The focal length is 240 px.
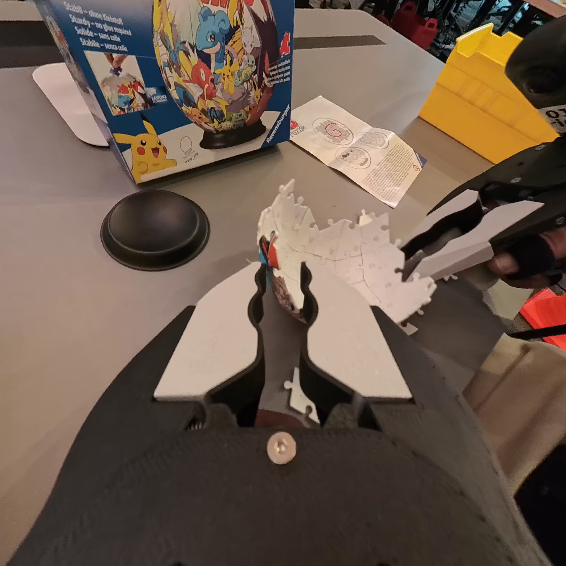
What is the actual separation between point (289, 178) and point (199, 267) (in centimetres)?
16.1

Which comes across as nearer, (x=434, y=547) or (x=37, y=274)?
(x=434, y=547)

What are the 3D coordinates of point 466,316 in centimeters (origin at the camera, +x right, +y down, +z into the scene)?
(19.0, 3.4, 24.6)

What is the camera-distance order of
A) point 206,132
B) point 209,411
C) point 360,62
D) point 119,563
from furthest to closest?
point 360,62, point 206,132, point 209,411, point 119,563

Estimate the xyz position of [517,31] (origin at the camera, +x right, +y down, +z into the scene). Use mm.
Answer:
(1247, -1333, 1262)

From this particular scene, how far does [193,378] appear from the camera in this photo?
67 millimetres

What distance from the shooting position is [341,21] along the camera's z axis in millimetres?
607

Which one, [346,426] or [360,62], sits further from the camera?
[360,62]

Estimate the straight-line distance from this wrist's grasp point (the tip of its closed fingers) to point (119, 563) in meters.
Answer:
0.122

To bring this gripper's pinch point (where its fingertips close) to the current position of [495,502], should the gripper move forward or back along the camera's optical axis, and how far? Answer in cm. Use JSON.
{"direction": "back", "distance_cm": 9.8}

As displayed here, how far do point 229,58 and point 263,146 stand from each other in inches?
3.38

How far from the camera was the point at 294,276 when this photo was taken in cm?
17.4

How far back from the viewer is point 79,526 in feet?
0.129

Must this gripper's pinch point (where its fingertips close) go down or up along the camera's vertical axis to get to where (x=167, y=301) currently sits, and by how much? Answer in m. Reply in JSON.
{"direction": "down", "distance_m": 0.025}

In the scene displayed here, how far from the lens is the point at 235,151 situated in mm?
267

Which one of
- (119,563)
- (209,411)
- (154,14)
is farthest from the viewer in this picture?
(154,14)

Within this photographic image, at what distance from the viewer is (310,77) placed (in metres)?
0.427

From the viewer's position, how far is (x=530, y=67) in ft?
0.491

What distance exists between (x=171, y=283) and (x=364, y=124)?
39.2cm

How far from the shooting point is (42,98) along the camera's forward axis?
0.271 meters

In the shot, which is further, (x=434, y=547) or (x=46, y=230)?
(x=46, y=230)

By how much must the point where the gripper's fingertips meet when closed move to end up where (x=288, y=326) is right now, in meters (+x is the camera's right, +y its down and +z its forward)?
(0.004, 0.047, 0.060)

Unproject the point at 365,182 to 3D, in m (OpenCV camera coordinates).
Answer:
(0.110, -0.133, 0.316)

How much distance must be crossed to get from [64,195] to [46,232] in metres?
0.043

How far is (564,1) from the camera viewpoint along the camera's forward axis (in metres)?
1.169

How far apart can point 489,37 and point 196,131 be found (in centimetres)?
60.4

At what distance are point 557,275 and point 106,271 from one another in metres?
0.371
